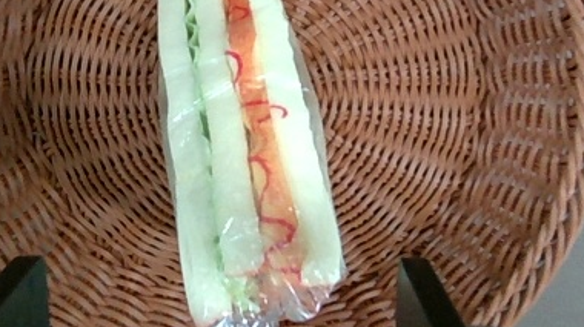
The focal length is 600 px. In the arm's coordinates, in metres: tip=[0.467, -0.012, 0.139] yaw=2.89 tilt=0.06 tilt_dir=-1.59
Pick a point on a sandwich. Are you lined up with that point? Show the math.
Sandwich: pixel (240, 148)
Spot straight below the gripper: (232, 245)
Error right in the image ≈ 0.002 m
Error up in the image ≈ 0.025 m
Image right, in the arm's axes = (cos(yaw), sin(yaw)) = (cos(2.89), sin(2.89)) = (-0.969, 0.249)
Image up, in the arm's axes = (-sin(yaw), cos(yaw)) = (-0.249, -0.969)
Move = error right × image right + error up × image up = 0.002 × (-0.969, 0.249) + 0.025 × (-0.249, -0.969) = (-0.008, -0.024) m
Target = tip + move = (0.467, -0.012) + (-0.008, -0.024) = (0.459, -0.036) m
Length of the move = √((-0.008)² + (-0.024)²) = 0.025 m
Lined up (within 0.02 m)? 0.025 ≥ 0.02, so no
